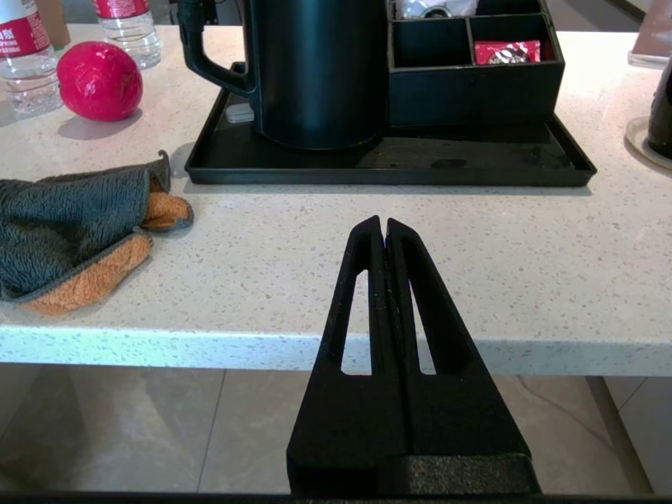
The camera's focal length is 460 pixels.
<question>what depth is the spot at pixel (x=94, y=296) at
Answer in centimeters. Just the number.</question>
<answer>30.3</answer>
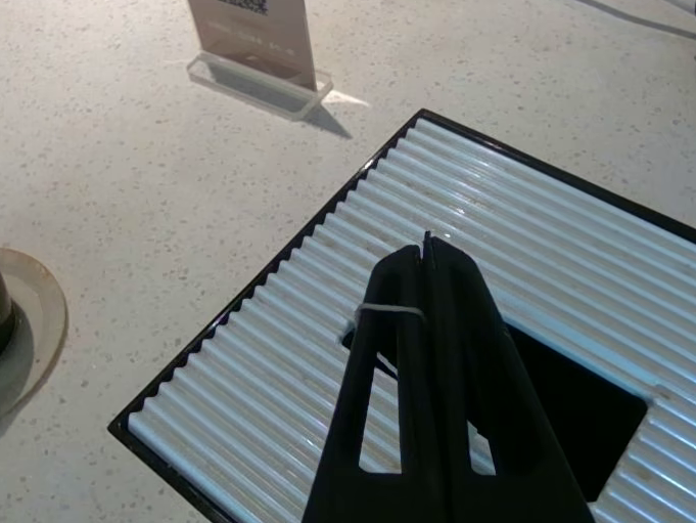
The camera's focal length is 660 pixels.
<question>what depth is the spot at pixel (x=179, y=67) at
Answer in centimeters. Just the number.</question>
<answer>47.8</answer>
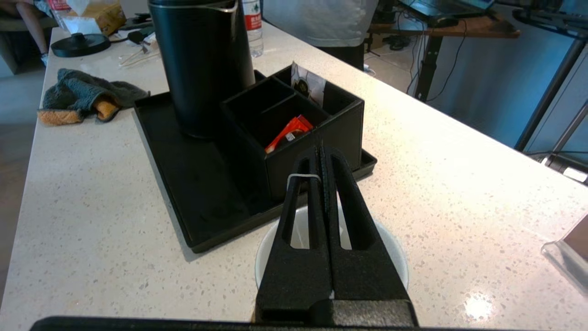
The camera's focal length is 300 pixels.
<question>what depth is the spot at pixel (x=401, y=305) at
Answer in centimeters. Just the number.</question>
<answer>6.5</answer>
